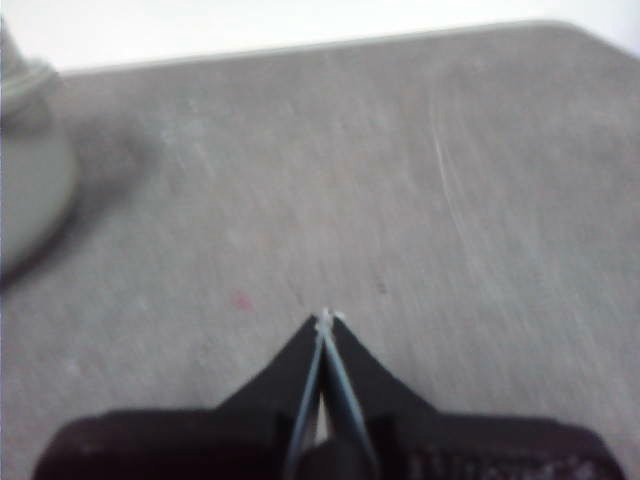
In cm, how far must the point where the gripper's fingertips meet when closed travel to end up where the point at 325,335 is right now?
2.3

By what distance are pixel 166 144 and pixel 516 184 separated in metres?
0.342

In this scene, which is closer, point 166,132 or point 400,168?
point 400,168

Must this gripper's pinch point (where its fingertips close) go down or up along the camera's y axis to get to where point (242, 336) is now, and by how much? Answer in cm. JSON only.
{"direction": "down", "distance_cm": 3.1}

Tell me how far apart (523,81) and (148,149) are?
42.7 centimetres

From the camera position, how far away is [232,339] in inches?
10.34

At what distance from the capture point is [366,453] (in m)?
0.074

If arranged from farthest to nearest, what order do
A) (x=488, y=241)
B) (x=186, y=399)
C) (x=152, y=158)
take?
(x=152, y=158)
(x=488, y=241)
(x=186, y=399)

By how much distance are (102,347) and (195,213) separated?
5.27 inches

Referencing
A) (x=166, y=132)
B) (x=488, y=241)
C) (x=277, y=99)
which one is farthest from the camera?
(x=277, y=99)

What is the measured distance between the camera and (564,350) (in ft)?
0.783

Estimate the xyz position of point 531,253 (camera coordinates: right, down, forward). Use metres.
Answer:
(0.134, 0.010, 0.298)

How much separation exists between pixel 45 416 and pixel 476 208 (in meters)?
0.302

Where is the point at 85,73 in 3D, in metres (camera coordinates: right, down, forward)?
(-0.368, -0.251, 0.688)

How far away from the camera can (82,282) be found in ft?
1.021

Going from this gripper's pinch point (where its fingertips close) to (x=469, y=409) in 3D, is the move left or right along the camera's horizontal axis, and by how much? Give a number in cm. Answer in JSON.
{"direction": "right", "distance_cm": 6.8}

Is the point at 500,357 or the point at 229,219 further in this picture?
the point at 229,219

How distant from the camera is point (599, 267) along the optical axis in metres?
0.283

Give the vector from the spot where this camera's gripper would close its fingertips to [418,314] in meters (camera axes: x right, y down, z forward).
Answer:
(0.053, 0.019, 0.132)

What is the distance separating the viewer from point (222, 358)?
25.3 centimetres

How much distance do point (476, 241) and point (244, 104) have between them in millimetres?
346

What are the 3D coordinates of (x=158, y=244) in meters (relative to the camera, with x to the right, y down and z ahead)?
(-0.127, 0.004, 0.338)

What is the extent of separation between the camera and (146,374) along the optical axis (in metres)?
0.248

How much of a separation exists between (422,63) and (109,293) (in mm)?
488

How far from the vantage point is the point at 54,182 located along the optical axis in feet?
1.065

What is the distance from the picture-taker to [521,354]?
0.785ft

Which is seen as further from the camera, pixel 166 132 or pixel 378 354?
pixel 166 132
